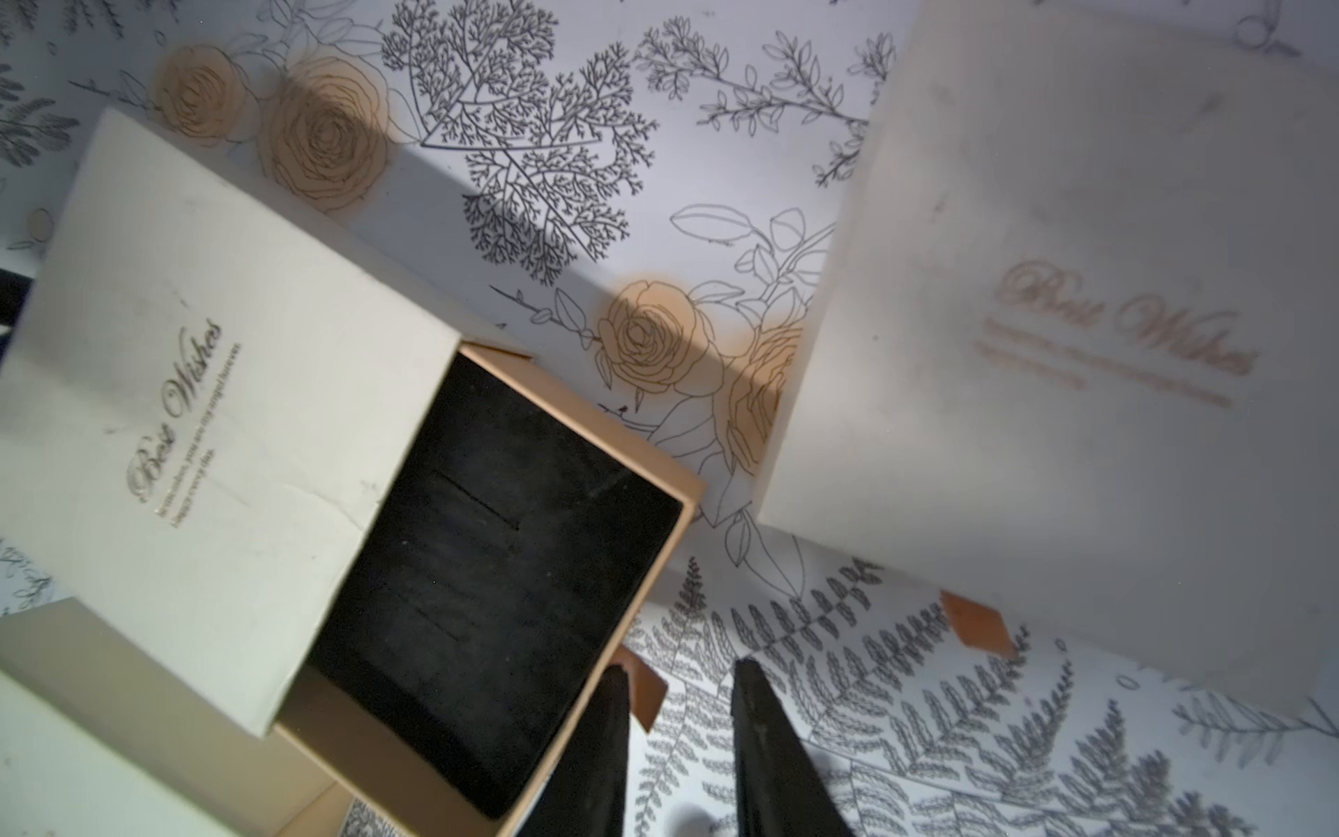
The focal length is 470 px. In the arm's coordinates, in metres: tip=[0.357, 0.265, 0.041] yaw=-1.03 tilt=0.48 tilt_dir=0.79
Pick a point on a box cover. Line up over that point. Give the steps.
Box cover: at (230, 356)
Spot straight below the gripper: (692, 630)
Offset right in the image ≈ -0.095 m
Offset up in the image ≈ 0.063 m
Image right, in the arm's axes = (cos(yaw), sin(yaw)) = (cos(-1.03), sin(-1.03)) = (0.515, -0.857)
Image up, in the arm's axes = (-sin(yaw), cos(yaw)) = (0.857, 0.515)
Move = offset right × image right + offset up × image up = -0.095 × (0.515, -0.857) + 0.063 × (0.857, 0.515) = (0.005, 0.114) m
Goal = tip + move = (0.357, 0.265) + (0.005, 0.114) = (0.362, 0.379) m
Length of the move = √(0.005² + 0.114²) = 0.114 m
Already lined up (within 0.02 m)? 0.114 ≥ 0.02, so no
